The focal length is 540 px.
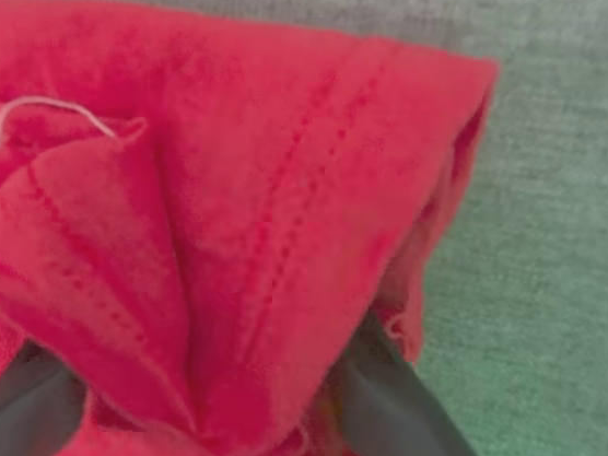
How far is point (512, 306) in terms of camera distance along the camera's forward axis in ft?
0.311

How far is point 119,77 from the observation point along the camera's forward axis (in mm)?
80

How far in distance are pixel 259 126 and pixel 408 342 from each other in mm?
43

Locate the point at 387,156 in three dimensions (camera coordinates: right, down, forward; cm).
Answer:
(1.1, -0.9, 7.4)

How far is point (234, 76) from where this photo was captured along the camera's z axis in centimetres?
7.7

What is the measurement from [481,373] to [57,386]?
6.8 centimetres

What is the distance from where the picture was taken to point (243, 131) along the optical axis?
0.255 feet

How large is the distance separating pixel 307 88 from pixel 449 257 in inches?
1.47

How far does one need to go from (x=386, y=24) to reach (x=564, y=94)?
0.092 feet

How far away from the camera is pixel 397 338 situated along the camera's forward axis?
91mm

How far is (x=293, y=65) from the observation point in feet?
0.251

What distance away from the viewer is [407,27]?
8.5cm

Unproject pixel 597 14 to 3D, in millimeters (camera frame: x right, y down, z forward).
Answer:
(42, -31, 84)

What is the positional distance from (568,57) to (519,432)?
6.1 centimetres

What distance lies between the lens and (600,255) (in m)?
0.092

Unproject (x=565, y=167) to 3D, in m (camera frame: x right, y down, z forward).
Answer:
(0.039, -0.009, 0.089)

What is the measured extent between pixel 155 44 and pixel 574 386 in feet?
0.283

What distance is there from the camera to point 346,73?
0.248 feet
